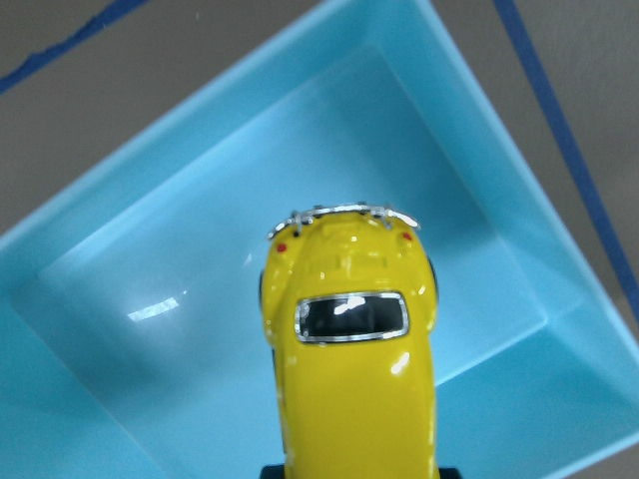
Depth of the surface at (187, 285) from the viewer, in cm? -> Its depth is about 31.1 centimeters.
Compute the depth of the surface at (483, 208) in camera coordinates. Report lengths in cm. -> 28.5 centimeters from the camera.
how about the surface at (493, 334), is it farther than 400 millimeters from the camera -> No.
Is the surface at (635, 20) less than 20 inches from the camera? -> Yes.
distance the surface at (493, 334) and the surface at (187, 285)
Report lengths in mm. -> My estimate is 209 millimeters.
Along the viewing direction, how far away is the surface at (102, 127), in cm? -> 28.9 centimeters or so.
